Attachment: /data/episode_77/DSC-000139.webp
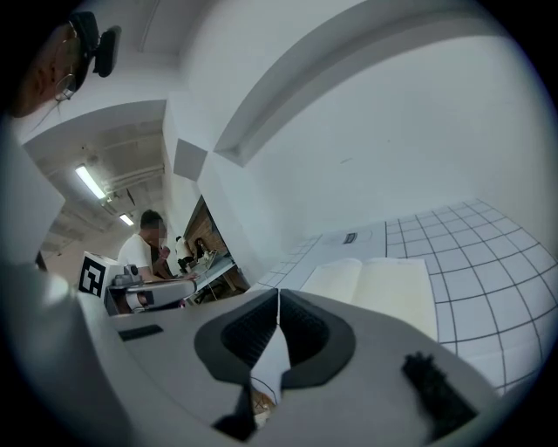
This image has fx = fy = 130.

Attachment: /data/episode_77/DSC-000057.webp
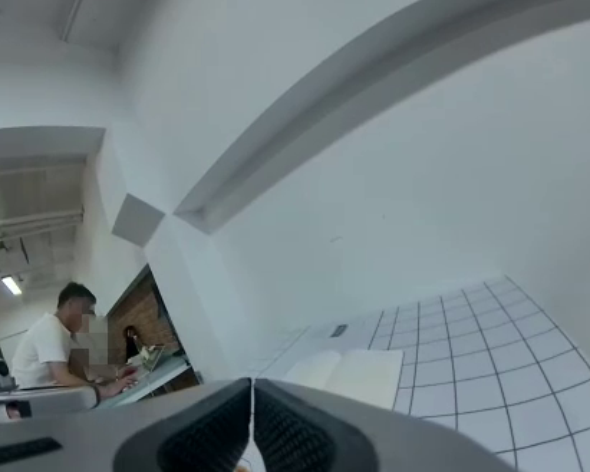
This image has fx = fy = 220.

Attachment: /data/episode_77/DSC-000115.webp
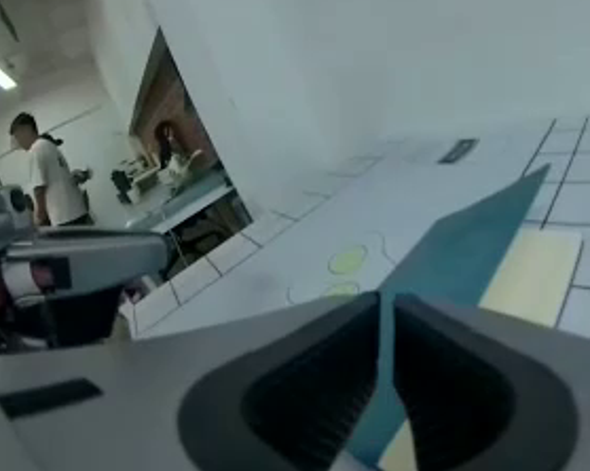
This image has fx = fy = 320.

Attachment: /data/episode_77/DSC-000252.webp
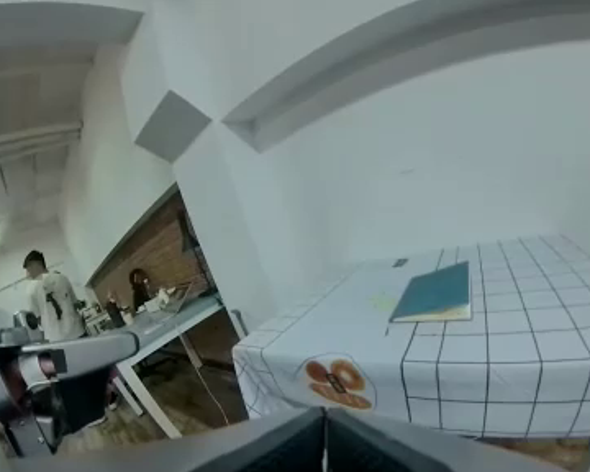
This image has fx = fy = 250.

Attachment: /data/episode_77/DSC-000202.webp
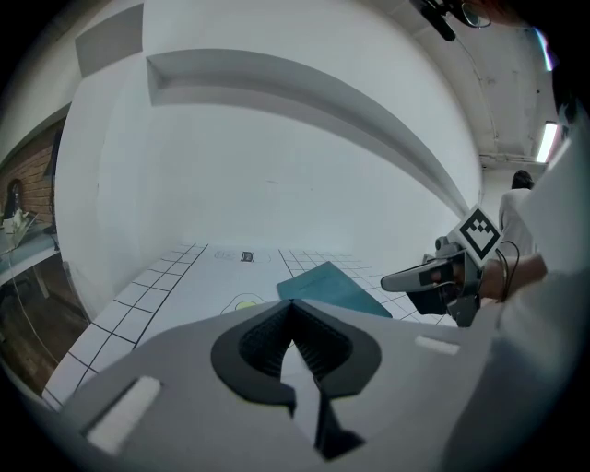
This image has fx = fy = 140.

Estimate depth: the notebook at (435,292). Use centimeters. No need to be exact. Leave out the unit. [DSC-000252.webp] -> 44
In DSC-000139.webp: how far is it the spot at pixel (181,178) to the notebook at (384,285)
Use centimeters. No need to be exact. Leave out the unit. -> 202
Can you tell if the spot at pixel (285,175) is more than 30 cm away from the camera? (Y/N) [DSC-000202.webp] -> Y
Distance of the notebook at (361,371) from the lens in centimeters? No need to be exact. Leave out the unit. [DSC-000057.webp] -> 38
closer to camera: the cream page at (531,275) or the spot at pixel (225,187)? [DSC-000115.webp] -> cream page at (531,275)
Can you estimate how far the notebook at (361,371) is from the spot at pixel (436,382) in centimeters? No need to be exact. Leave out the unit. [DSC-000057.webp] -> 15
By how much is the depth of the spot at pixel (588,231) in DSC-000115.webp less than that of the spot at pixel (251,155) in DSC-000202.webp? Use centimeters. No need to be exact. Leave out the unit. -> 28
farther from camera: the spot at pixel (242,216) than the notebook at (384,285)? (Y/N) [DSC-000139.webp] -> Y
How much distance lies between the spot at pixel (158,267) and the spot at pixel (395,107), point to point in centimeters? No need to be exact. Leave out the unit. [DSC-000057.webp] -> 122
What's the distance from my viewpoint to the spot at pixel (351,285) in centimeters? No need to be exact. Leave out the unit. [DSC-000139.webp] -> 25
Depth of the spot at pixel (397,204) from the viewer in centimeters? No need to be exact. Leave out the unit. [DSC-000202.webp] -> 76
